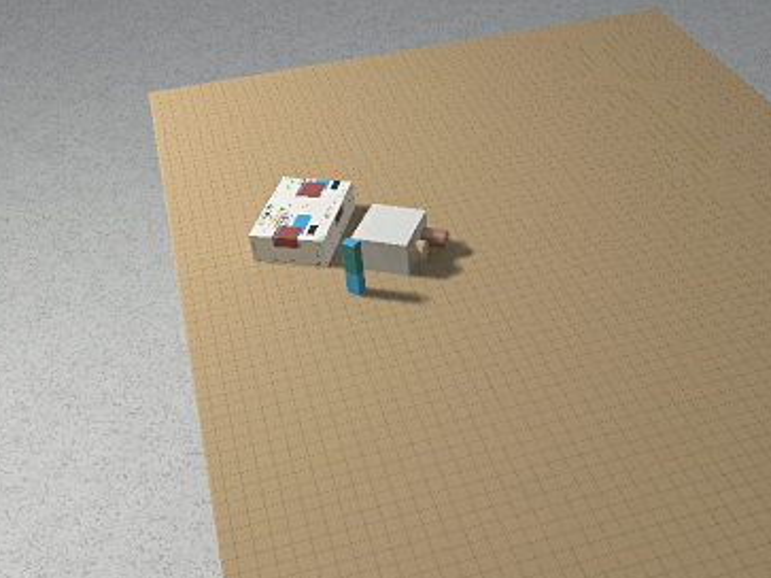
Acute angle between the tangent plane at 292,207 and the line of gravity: 90 degrees
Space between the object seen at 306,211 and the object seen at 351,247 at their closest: 4.3 cm
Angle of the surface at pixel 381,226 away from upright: 90 degrees
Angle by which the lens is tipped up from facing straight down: 53 degrees
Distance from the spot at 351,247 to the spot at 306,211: 11.5 cm
